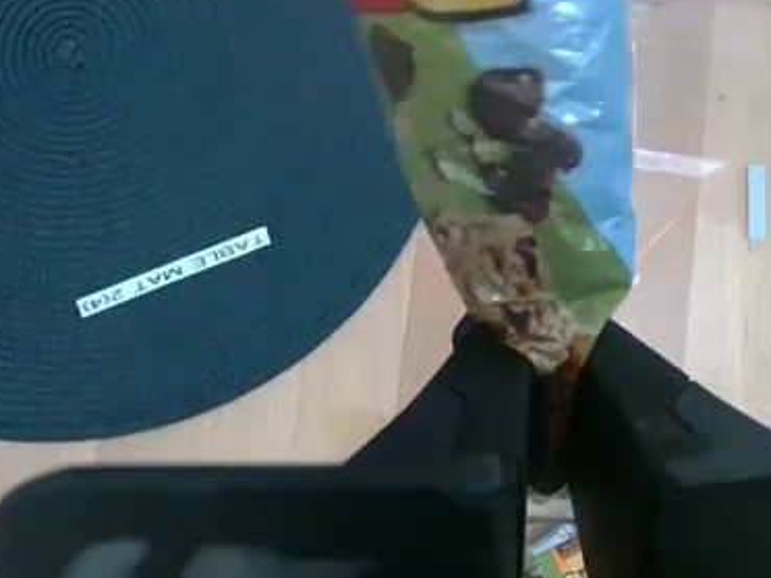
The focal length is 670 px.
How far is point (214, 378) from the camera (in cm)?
32.4
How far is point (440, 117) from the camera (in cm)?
7.3
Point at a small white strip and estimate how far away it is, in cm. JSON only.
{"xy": [229, 249], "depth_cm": 33.0}
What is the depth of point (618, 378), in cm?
7.6
